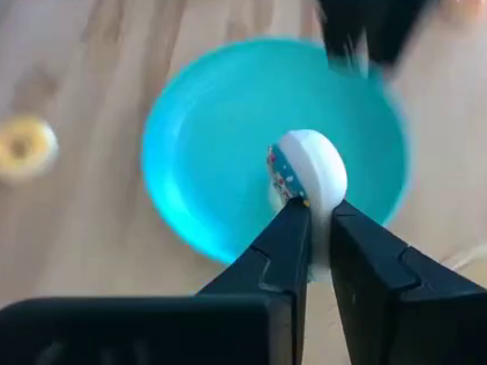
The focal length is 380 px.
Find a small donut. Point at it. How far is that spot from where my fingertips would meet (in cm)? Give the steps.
Where the fingertips would meet: at (325, 221), depth ≈ 10.9 cm
Small donut: at (20, 141), depth ≈ 27.7 cm
Forward = object depth − fingertip depth = 27.7 − 10.9 = 16.8 cm
Right of the fingertips ≈ -21.0 cm
Down from the fingertips ≈ -3.0 cm
Total distance = √(forward² + right² + down²) = √(16.8² + (-21.0)² + (-3.0)²) = 27.1 cm
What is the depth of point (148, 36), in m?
0.352
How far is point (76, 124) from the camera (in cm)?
30.4
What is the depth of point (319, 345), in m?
0.236
